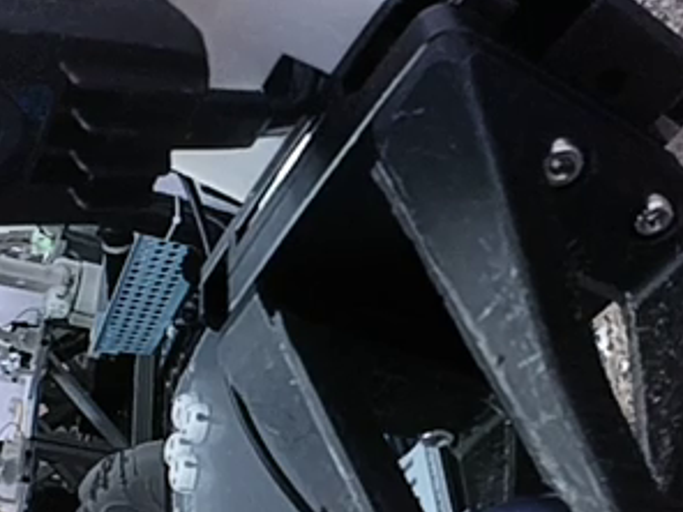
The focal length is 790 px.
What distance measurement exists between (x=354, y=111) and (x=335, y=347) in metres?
0.04

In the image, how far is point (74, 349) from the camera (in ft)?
11.71

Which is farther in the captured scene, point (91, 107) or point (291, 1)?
point (291, 1)

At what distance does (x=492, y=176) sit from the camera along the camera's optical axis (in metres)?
0.10

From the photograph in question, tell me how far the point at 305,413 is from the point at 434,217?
0.04 meters

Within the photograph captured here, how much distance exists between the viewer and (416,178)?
0.11 m

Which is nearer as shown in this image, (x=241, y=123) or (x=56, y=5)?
(x=56, y=5)

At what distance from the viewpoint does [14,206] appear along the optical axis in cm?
10.9

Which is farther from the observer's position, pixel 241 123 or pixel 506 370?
pixel 241 123

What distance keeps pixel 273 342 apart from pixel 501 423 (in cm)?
4.7

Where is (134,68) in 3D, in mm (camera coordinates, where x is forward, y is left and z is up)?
(99, 27, 24)

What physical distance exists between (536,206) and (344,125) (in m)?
0.04

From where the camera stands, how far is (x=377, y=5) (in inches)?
5.22

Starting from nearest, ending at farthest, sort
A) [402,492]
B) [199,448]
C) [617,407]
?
[617,407]
[402,492]
[199,448]

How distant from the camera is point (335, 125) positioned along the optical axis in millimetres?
127

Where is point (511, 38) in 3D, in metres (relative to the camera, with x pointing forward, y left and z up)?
(0.121, -0.026, 0.035)

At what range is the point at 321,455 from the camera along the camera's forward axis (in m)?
0.12

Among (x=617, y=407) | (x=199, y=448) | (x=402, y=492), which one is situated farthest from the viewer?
(x=199, y=448)

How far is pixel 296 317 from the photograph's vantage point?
13.1 cm

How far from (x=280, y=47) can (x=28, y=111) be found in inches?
2.02

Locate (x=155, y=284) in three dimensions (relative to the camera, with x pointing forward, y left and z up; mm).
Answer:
(866, 207, -29)

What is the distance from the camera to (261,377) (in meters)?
0.13
